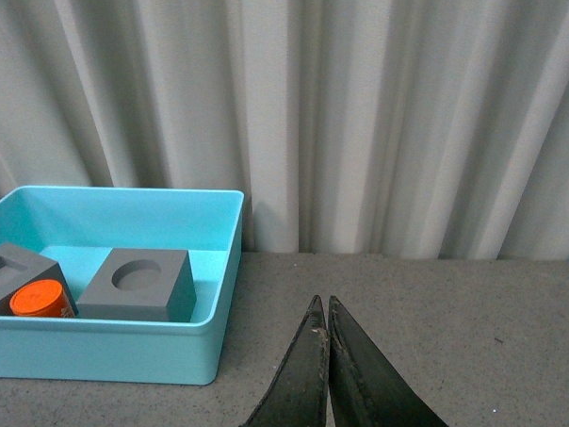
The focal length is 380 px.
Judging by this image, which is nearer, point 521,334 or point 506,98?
point 521,334

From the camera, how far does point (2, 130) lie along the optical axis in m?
0.47

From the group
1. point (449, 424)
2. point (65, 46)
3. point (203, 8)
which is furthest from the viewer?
point (65, 46)

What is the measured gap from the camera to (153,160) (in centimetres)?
54.2

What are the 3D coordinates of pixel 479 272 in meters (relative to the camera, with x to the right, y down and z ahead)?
(0.278, 0.084, 0.528)

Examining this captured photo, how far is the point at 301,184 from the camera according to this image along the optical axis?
0.53 metres

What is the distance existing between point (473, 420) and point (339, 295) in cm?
19.8

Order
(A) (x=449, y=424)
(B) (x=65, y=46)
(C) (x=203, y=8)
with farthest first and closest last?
(B) (x=65, y=46) > (C) (x=203, y=8) > (A) (x=449, y=424)

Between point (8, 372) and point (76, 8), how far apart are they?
0.39 m

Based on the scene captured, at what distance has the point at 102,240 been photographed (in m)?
0.56

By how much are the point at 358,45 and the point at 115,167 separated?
34.6 cm

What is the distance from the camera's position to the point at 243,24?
0.41 m

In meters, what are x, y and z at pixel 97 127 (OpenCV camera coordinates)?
(-0.238, -0.109, 0.478)

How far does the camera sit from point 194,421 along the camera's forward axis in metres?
0.34

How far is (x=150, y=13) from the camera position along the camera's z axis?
0.41 metres

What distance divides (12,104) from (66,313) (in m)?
0.27

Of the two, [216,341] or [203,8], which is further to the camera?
[203,8]

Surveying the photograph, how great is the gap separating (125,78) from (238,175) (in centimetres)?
19.2

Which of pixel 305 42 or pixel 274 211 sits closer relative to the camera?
pixel 305 42

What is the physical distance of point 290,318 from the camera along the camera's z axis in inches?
17.80

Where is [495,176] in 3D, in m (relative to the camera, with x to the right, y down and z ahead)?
(0.288, -0.050, 0.509)

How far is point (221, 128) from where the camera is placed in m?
0.50

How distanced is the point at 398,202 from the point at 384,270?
0.11m
